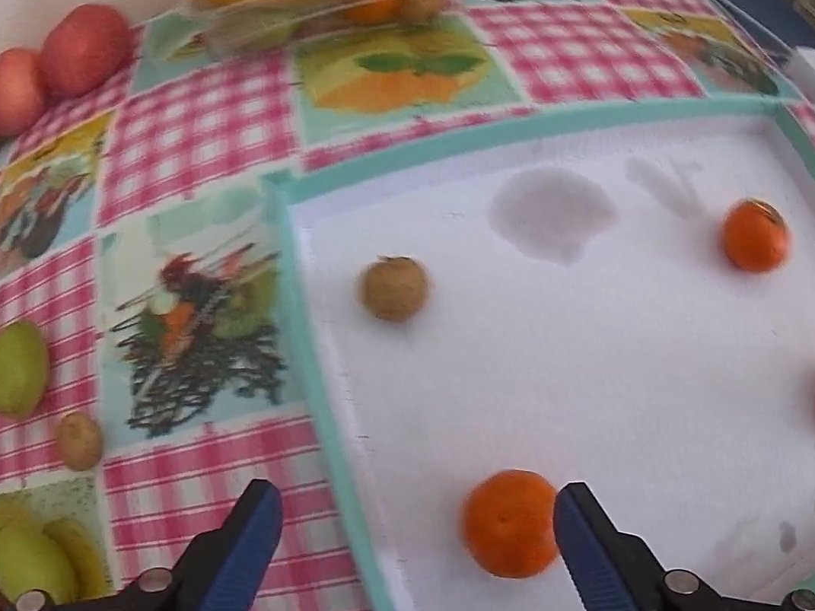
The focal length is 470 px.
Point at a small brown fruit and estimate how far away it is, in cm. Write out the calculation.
Location: (395, 287)
Opposite edges: (359, 289), (428, 289)
Span in the image = 428 - 359 = 69 px
Real span ≈ 2.5 cm
Distance = focal length · real span / span in the image = 470 · 2.5 / 69 = 17.0 cm
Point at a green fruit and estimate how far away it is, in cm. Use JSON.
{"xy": [18, 359], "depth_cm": 16.3}
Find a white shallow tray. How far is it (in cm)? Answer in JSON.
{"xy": [623, 363], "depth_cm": 17.4}
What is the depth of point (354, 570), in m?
0.16
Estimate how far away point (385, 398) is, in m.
0.17
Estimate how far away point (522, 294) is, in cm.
18.4
